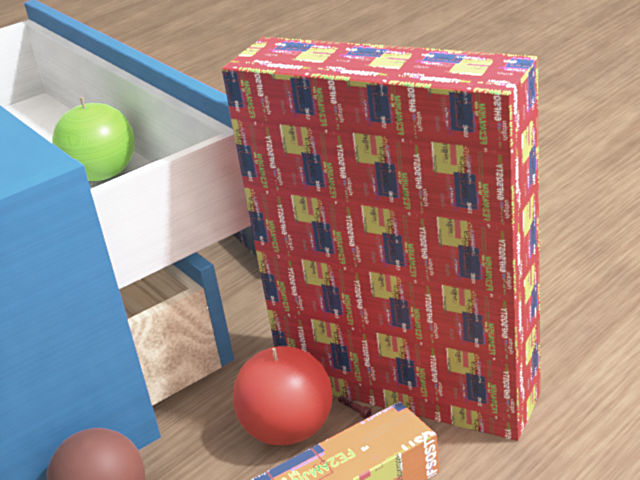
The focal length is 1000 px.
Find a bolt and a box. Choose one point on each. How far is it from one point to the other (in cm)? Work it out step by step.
Bolt: pixel (356, 407), depth: about 75.6 cm
Box: pixel (398, 220), depth: about 65.6 cm
Difference in the image plane: about 14.2 cm
Depth difference = 75.6 - 65.6 = 10.0 cm
Straight-line distance = sqrt(difference in the image plane^2 + depth difference^2) = sqrt(14.2^2 + 10.0^2) = 17.4 cm
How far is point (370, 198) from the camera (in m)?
0.657
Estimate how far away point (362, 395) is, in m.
0.764
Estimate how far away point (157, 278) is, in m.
0.819
